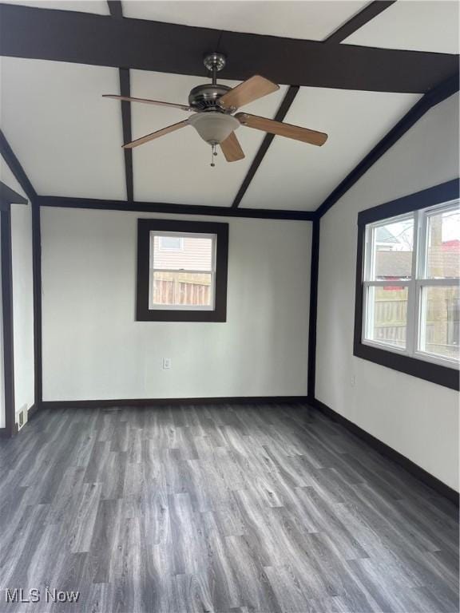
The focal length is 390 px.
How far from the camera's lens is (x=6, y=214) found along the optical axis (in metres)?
3.51

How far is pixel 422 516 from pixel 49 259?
166 inches

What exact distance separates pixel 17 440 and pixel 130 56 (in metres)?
3.27

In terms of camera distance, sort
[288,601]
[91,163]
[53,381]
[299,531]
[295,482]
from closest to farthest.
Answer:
[288,601] < [299,531] < [295,482] < [91,163] < [53,381]

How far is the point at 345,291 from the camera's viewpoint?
4230 millimetres

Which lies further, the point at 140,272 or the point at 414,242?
the point at 140,272

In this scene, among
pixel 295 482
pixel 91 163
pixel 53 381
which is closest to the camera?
pixel 295 482

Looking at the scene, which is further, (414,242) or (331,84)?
(414,242)

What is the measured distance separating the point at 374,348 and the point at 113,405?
2.98 metres

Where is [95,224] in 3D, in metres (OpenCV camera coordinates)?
(-1.54, -0.94, 4.49)

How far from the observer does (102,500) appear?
2629 millimetres

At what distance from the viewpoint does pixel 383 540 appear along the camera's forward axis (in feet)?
7.48

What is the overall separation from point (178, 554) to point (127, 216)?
3517 millimetres

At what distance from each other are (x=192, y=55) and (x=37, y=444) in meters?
3.32

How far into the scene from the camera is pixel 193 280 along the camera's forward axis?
4730mm

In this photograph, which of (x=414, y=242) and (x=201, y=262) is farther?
(x=201, y=262)

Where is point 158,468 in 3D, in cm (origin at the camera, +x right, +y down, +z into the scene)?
(-57, 129, 312)

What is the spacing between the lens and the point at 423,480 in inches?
116

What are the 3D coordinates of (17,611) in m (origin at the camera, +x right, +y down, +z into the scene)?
(-0.95, 1.35, 1.75)

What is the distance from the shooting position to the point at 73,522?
7.86 ft

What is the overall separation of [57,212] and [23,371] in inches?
69.8

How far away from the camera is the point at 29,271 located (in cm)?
418

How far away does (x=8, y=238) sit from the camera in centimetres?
356
